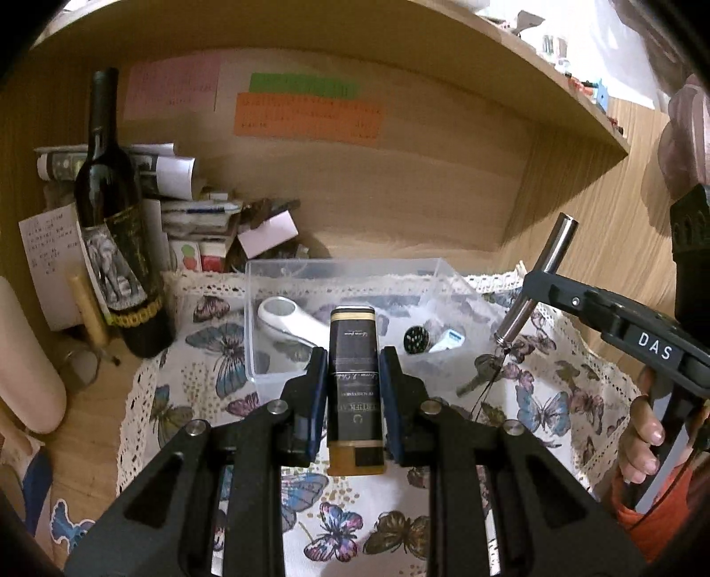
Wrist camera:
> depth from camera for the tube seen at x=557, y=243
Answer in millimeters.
About 135 millimeters.
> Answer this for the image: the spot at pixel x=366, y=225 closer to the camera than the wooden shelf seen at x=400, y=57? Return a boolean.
False
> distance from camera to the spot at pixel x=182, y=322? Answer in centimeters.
About 27.1 centimeters.
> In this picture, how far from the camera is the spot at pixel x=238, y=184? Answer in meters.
About 0.338 meters.
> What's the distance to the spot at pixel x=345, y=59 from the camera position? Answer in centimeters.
About 27.0 centimeters.
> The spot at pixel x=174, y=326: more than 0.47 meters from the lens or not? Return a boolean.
False
